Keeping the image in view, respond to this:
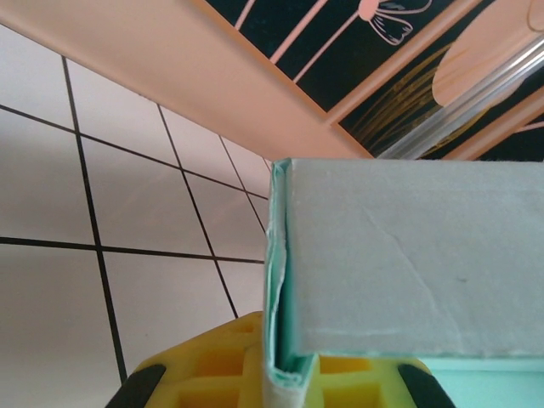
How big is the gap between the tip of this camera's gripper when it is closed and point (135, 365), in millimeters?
119

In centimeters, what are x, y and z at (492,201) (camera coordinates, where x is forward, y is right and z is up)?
(7.6, 5.0, 0.1)

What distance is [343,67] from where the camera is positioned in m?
0.498

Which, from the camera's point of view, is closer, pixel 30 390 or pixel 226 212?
pixel 30 390

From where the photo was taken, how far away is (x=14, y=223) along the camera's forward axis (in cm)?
17.3

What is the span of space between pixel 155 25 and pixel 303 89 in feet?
0.756

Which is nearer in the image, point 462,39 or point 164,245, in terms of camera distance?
point 164,245

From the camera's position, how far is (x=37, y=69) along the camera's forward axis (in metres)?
0.258

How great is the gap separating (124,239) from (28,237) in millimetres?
57

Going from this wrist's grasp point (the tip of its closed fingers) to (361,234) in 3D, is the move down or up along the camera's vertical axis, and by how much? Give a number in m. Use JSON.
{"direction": "up", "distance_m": 0.028}

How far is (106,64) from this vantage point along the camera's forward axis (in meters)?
0.340

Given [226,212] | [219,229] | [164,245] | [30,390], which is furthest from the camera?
[226,212]

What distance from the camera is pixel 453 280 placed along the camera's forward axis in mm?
63

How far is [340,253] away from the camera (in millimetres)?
65

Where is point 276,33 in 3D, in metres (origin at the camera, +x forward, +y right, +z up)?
(0.406, 0.008, 0.209)

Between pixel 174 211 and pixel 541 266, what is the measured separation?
25.1 centimetres

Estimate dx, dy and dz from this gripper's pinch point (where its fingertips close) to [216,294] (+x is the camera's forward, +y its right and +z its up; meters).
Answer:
(0.163, -0.043, -0.033)

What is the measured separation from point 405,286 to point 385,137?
0.703m

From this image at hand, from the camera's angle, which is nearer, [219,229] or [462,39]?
[219,229]

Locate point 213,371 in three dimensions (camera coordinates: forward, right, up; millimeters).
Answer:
(75, -13, -37)

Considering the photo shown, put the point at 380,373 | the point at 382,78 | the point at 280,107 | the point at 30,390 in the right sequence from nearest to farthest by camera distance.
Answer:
the point at 380,373 < the point at 30,390 < the point at 280,107 < the point at 382,78

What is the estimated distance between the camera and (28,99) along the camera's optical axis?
0.231m

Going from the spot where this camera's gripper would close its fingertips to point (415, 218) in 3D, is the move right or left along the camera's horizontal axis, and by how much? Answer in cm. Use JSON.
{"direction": "right", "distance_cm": 3.0}

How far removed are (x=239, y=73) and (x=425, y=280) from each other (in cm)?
41.4

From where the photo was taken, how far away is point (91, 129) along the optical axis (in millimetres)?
263

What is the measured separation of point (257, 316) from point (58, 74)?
0.286 m

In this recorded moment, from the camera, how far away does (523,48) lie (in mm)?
637
